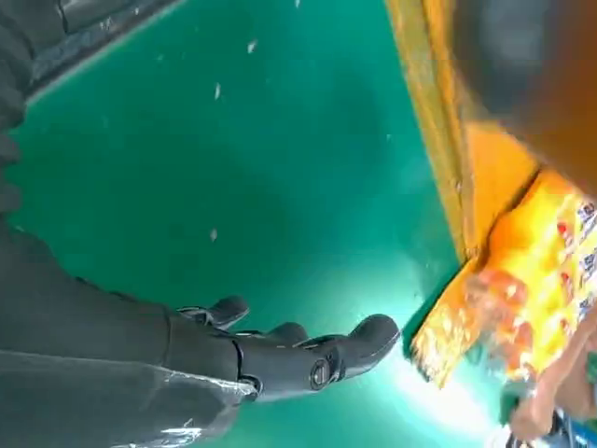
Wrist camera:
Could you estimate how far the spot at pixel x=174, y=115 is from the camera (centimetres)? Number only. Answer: 19.3
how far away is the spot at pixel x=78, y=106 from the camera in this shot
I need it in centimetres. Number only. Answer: 16.6
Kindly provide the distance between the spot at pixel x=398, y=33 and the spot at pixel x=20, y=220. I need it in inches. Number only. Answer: 9.4
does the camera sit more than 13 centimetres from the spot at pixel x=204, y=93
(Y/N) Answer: Y
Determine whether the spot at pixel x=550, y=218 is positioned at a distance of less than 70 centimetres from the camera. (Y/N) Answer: Y
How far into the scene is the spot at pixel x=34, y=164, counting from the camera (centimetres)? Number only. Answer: 16.2
